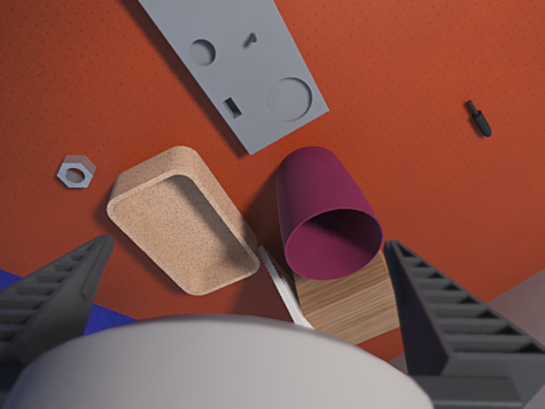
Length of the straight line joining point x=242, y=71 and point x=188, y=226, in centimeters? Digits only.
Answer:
17.6
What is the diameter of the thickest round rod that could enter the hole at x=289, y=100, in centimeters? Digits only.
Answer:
3.9
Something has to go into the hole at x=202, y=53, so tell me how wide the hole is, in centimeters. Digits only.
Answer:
2.0
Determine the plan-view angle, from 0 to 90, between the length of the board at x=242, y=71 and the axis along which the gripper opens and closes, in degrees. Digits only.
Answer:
61
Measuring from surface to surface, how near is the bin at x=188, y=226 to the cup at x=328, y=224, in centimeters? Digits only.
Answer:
4.5
